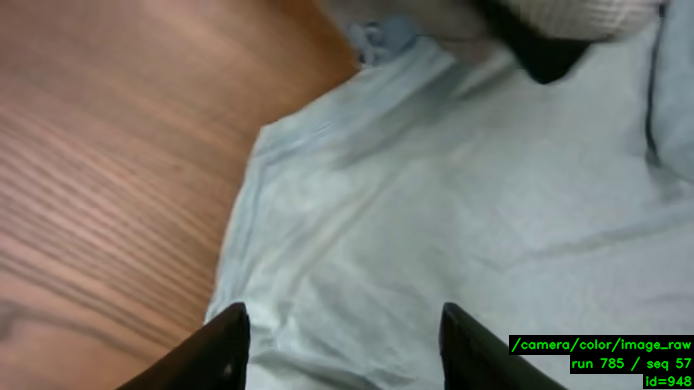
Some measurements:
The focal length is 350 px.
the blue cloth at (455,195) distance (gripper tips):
14.9 cm
